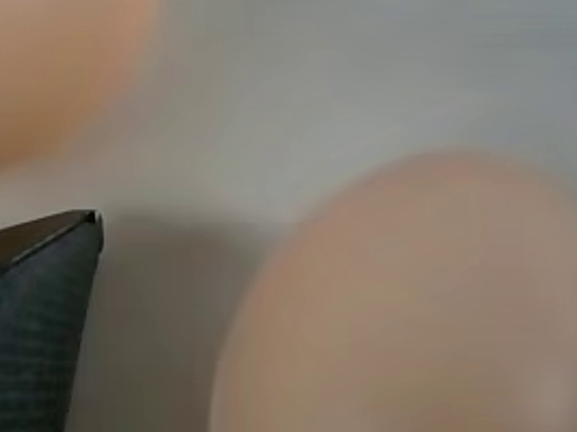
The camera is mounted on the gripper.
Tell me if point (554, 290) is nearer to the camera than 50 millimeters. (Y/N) N
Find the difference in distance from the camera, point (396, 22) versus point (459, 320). About 57 millimeters
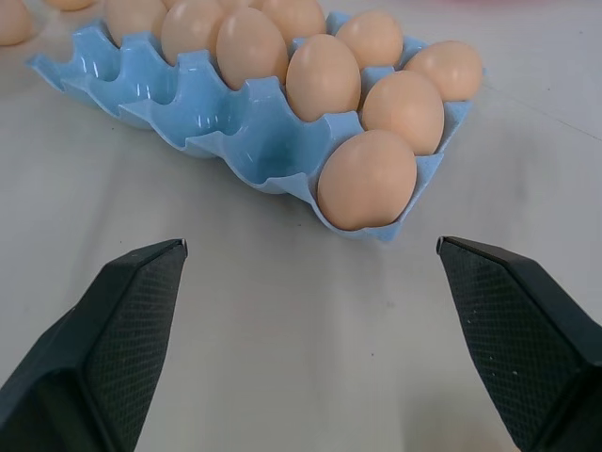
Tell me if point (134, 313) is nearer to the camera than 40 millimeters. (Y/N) N
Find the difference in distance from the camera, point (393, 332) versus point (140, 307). About 76 millimeters
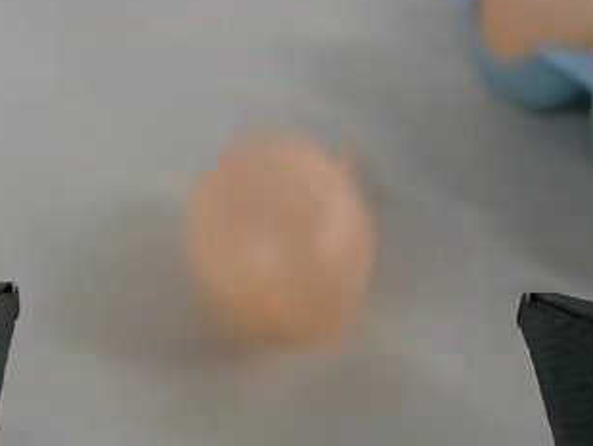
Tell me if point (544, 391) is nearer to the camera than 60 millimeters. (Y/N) N
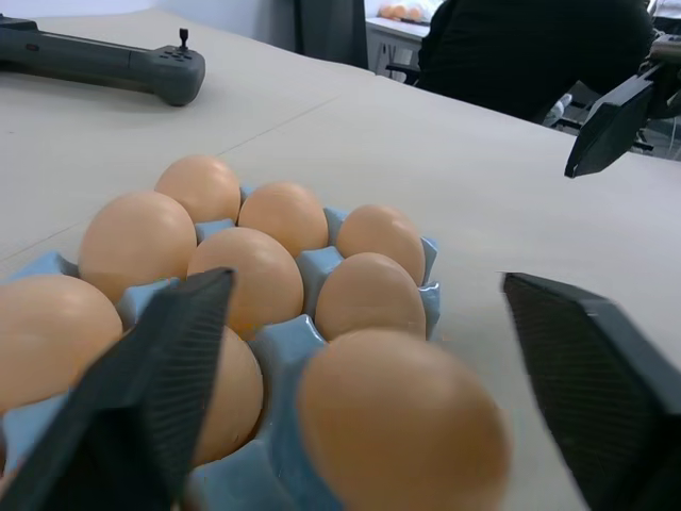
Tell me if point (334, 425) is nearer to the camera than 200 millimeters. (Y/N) Y
